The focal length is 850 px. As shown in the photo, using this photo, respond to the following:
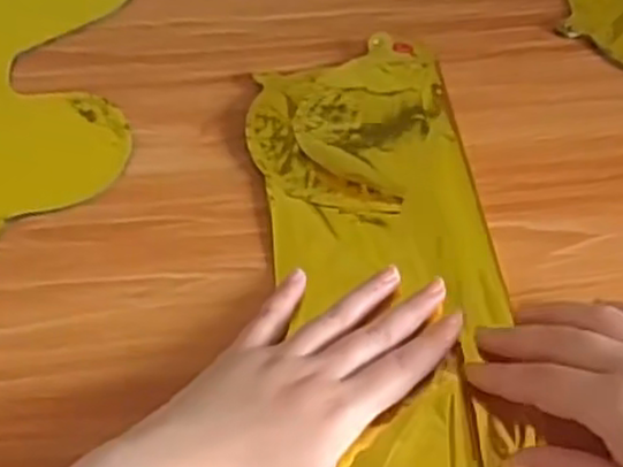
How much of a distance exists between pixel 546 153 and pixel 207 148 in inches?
8.01

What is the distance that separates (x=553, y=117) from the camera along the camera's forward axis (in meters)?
0.516

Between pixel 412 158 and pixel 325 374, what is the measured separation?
0.161 metres

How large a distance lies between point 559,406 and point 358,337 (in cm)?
10.2

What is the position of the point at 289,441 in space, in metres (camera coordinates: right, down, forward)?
(-0.009, 0.092, 0.370)

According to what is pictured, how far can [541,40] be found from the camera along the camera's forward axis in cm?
55.5

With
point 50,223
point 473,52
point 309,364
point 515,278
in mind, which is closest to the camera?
point 309,364

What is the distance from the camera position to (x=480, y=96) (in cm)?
52.8

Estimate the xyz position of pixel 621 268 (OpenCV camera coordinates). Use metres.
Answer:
(0.169, 0.019, 0.449)

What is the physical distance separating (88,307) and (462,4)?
0.320 metres

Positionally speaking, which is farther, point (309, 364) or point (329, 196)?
point (329, 196)

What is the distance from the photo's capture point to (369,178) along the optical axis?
499 mm

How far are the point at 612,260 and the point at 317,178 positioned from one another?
0.569ft

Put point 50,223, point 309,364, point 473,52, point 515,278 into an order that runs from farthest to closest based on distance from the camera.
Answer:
1. point 473,52
2. point 50,223
3. point 515,278
4. point 309,364

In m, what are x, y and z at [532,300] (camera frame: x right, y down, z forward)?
(0.116, 0.035, 0.436)

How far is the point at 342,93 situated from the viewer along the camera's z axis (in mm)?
535

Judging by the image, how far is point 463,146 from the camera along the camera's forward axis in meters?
0.502

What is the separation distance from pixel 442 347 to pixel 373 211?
0.324 ft

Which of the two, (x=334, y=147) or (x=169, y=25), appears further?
(x=169, y=25)

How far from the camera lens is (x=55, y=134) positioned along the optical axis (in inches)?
20.98

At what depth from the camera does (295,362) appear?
40.1cm

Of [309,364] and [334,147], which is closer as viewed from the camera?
[309,364]

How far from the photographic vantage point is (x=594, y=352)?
367 mm
